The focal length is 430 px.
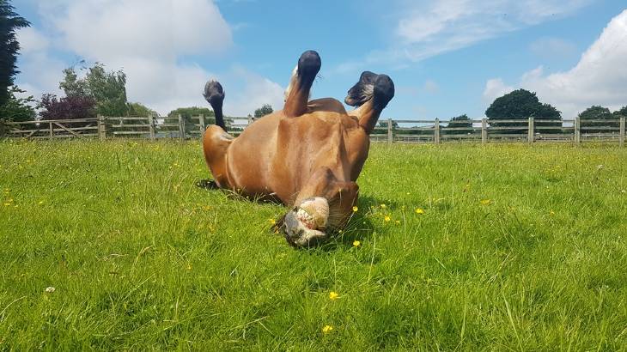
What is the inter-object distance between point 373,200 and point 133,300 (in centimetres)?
298

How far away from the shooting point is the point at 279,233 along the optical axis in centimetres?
300

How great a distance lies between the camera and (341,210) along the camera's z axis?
9.29ft

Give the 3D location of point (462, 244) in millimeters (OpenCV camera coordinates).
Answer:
(990, 454, 2885)

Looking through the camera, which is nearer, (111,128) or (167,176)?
(167,176)

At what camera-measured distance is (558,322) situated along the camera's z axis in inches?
73.9

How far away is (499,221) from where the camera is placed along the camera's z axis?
11.0 ft

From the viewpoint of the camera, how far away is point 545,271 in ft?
8.16

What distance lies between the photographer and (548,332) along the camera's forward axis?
1732 mm

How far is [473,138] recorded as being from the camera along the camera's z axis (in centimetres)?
2922

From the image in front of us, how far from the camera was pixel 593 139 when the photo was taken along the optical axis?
29328 millimetres

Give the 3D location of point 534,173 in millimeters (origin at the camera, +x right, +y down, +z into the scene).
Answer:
(3911, -38, 7676)

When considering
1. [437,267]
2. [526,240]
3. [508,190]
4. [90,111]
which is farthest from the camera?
[90,111]

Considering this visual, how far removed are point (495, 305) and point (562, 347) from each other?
0.40 m

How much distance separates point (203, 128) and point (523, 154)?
55.3 feet

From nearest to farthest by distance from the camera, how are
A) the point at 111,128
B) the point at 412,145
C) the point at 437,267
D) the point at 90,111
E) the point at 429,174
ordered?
the point at 437,267 < the point at 429,174 < the point at 412,145 < the point at 111,128 < the point at 90,111

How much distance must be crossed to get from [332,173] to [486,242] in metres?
1.20

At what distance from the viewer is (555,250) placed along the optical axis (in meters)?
2.95

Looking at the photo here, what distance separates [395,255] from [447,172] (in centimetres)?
521

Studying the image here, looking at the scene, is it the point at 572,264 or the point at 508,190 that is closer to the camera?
the point at 572,264

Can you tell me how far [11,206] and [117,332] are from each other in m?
2.73

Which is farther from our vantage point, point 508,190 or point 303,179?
point 508,190

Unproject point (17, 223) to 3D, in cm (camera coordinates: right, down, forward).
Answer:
(-222, 36, 326)
